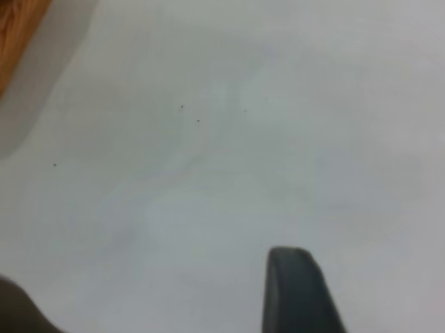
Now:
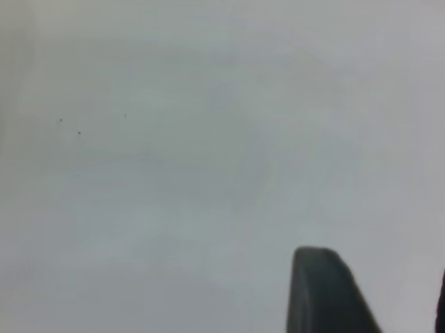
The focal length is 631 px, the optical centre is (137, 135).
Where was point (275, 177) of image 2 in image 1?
[396, 195]
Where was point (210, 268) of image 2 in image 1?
hidden
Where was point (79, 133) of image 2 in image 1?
[200, 121]
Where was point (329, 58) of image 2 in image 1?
out of view
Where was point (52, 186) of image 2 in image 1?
[167, 168]
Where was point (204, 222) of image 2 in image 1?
[314, 227]
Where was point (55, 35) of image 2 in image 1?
[189, 24]
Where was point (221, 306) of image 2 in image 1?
hidden
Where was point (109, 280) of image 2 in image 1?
[210, 267]
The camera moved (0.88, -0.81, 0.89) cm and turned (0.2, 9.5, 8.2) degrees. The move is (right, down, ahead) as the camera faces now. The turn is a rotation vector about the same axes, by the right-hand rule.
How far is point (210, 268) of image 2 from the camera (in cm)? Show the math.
Match in image 1: hidden, so can't triangulate
Estimated depth ≈ 40.4 cm
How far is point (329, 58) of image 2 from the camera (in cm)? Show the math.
Match in image 1: out of view, so can't triangulate
Estimated depth ≈ 48.4 cm
